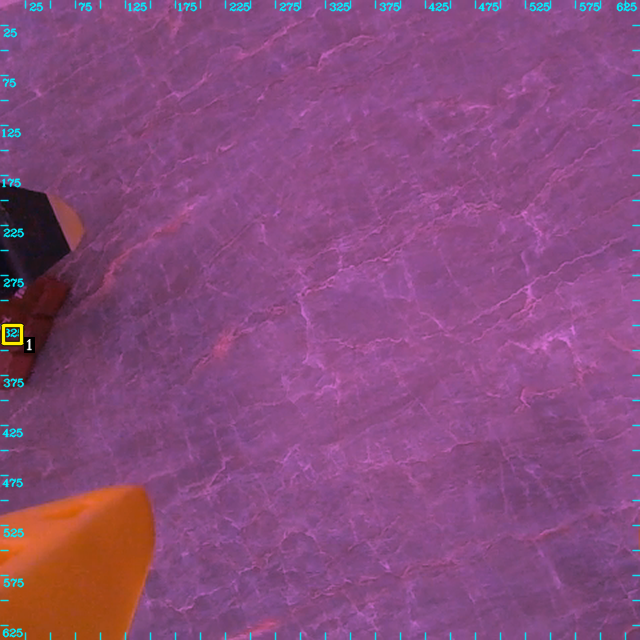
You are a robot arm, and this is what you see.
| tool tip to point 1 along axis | 25.3 cm. |
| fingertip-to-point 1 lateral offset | Left by 27.1 cm. |
